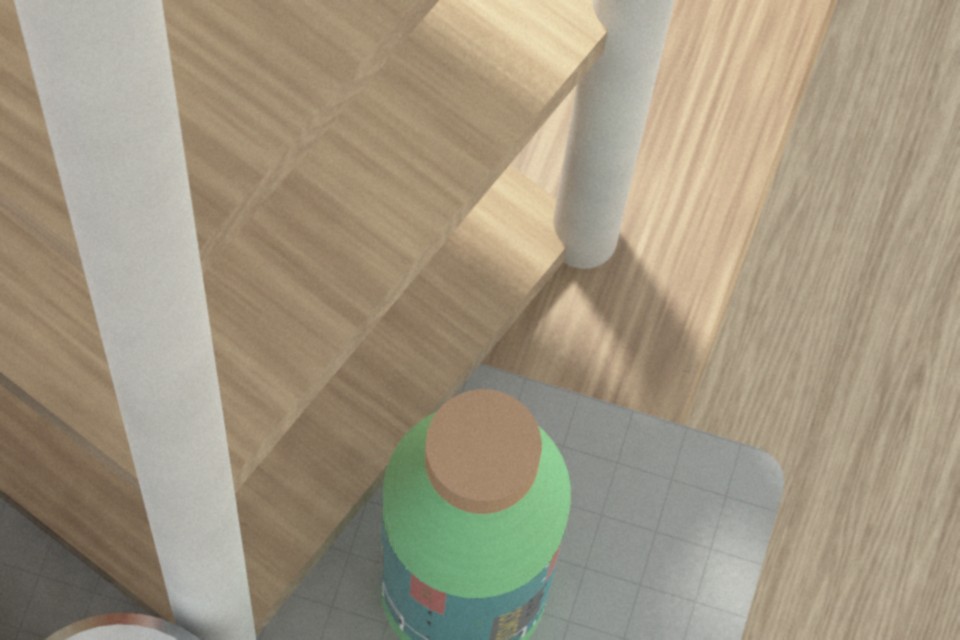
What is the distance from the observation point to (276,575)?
910mm

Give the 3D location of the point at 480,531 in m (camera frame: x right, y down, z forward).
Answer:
(0.000, 0.056, 0.797)

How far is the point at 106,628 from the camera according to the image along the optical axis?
794 mm

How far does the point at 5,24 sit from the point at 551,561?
0.290m

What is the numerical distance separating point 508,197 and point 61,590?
185 mm

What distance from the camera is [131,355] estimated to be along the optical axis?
1.909 ft

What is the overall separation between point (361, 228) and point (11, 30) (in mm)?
182

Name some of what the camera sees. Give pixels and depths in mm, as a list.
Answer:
- bottle [472, 522]: 794 mm

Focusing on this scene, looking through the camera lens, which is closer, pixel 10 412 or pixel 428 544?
pixel 428 544

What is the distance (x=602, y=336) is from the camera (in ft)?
3.130

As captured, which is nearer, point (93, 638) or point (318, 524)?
point (93, 638)

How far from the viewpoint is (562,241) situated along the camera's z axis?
3.106ft

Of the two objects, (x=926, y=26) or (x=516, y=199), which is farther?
(x=926, y=26)

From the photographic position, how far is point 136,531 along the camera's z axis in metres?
0.913

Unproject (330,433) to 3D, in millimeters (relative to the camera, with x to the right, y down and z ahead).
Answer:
(-46, 35, 925)

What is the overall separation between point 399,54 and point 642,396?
0.661ft

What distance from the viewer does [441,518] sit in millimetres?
798

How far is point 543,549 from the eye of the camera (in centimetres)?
81.6
